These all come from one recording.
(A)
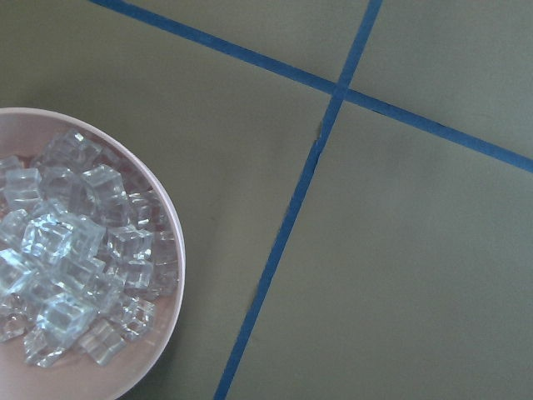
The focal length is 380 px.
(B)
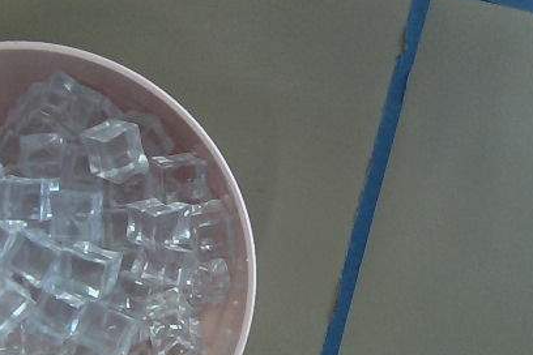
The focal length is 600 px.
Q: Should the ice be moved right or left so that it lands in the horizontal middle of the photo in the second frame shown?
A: right
